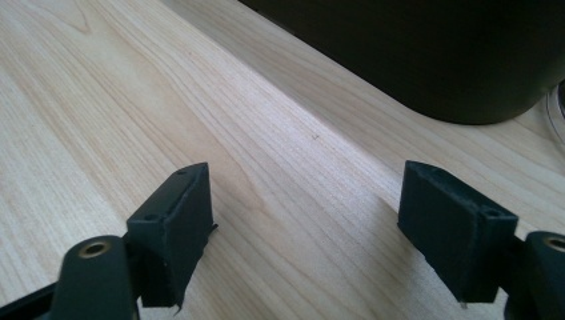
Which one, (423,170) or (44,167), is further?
(44,167)

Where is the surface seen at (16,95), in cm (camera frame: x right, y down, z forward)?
(-12.4, -3.0, 13.5)

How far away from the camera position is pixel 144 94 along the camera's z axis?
0.136m

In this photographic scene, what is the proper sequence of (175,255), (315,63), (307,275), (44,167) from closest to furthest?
(175,255) → (307,275) → (44,167) → (315,63)

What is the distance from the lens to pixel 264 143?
12.2cm

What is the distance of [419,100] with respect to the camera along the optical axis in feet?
0.409

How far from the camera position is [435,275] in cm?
9.5

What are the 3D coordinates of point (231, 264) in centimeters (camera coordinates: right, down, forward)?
(-1.7, 3.5, 9.7)

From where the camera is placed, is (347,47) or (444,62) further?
(347,47)

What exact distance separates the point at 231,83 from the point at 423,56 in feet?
0.273

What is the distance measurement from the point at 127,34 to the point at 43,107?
58 millimetres

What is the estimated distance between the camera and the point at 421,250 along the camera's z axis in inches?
3.15

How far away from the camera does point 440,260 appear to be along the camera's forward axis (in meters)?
0.072

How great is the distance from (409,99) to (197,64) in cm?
10.2

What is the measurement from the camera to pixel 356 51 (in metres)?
0.131

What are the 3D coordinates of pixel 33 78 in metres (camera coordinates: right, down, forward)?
(-0.121, -0.040, 0.141)

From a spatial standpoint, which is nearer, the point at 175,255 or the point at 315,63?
the point at 175,255

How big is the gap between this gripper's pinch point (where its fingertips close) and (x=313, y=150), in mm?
14

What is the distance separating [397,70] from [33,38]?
18.8cm

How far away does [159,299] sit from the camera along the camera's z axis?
6.3 centimetres

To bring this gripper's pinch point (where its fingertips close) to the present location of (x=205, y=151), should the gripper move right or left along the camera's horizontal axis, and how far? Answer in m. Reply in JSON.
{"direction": "left", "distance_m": 0.040}

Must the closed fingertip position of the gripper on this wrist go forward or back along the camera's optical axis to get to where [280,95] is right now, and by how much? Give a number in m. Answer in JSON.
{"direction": "forward", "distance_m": 0.023}

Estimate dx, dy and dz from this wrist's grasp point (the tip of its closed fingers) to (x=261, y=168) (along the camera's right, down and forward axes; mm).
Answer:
(-17, -3, 3)

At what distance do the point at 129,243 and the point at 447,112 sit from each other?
12.5 cm

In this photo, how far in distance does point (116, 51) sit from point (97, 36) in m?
0.018

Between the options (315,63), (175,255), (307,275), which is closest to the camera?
(175,255)

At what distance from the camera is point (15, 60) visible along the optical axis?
0.147m
